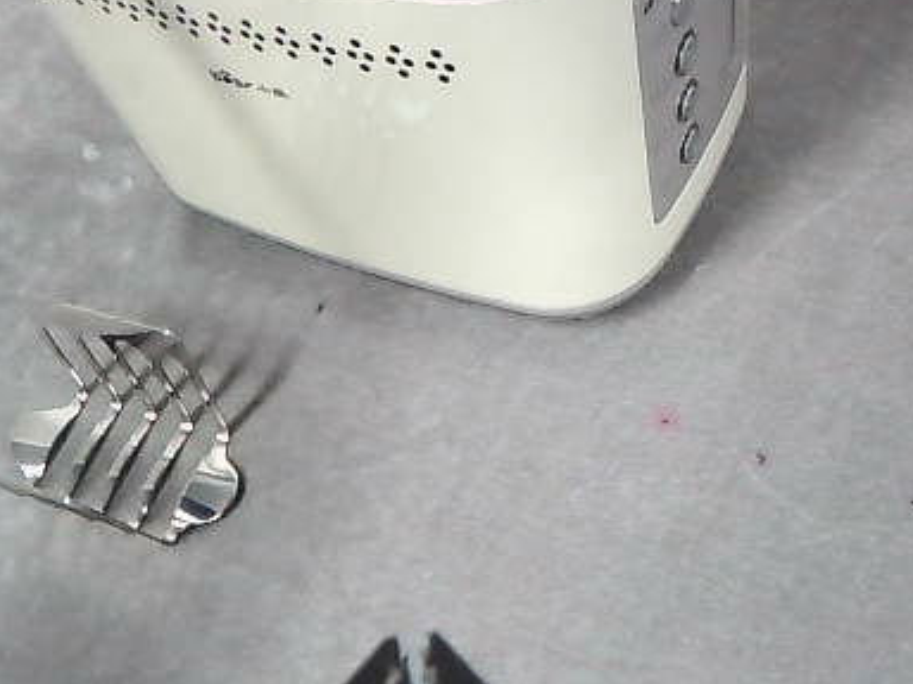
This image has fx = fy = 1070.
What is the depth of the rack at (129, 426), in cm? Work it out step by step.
Physical size ≈ 9.2 cm
Edge pixels: (107, 523), (166, 330)
Apparent size = sqrt((166 - 107)^2 + (523 - 330)^2) = 202 px
Distance from the camera = focal length * physical size / apparent size = 1070 * 9.2 / 202 = 48.7 cm
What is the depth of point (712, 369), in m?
0.41
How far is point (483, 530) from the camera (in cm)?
40.2
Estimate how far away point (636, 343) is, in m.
0.42
